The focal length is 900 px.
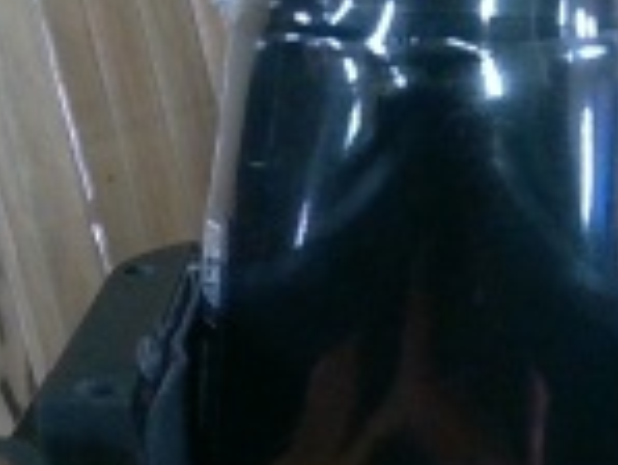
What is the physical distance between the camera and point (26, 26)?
0.18 meters

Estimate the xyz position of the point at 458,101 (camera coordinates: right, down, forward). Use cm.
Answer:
(1.2, -1.0, 7.1)

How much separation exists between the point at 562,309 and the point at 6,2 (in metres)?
0.14

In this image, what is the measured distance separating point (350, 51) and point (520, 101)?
14 millimetres

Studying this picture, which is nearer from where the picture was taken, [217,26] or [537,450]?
[537,450]

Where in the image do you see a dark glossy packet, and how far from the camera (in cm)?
(420, 280), 7.3 cm

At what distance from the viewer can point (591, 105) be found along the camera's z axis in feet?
0.24

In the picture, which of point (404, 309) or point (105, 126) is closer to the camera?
point (404, 309)

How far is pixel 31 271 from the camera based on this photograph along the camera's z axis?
0.18 meters

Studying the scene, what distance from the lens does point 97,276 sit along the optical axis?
7.17 inches

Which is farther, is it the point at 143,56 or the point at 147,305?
the point at 143,56

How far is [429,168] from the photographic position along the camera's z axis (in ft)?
0.24

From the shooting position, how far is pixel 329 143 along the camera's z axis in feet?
0.24

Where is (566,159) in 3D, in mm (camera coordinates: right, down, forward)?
(21, -6, 73)

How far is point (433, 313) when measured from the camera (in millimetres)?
73

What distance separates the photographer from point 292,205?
0.248 feet
